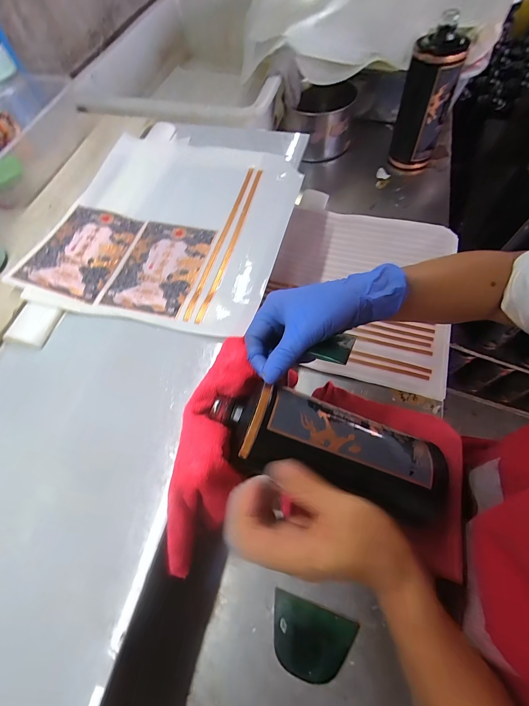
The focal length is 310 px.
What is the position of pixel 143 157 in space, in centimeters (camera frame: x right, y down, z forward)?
(-17.6, -28.5, 45.5)

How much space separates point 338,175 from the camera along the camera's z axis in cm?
59.8

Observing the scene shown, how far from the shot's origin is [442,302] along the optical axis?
31.6cm

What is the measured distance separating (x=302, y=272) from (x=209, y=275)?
0.631 ft

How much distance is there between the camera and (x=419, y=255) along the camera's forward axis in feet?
1.634

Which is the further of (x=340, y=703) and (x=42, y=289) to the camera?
(x=42, y=289)

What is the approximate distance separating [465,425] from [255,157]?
39.87 inches

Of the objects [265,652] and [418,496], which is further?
[265,652]

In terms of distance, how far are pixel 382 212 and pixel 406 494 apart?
458 mm

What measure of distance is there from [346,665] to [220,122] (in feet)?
2.310

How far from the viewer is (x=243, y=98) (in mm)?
754

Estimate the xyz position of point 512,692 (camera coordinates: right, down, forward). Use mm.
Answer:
(176, 240, 222)

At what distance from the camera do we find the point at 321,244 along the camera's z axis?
52.1 centimetres

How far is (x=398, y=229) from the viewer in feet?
1.696

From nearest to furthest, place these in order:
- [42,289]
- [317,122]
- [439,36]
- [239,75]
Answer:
1. [42,289]
2. [439,36]
3. [317,122]
4. [239,75]

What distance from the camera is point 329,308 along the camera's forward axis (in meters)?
0.263

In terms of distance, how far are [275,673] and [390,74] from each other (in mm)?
860

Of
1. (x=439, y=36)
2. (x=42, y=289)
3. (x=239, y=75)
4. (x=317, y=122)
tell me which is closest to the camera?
(x=42, y=289)

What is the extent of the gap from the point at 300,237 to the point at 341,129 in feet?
0.774

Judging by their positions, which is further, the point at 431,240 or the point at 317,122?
the point at 317,122

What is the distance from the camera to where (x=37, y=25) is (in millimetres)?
534

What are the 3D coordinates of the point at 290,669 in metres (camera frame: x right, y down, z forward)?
(0.024, 0.292, 0.288)

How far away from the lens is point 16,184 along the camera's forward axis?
413 mm
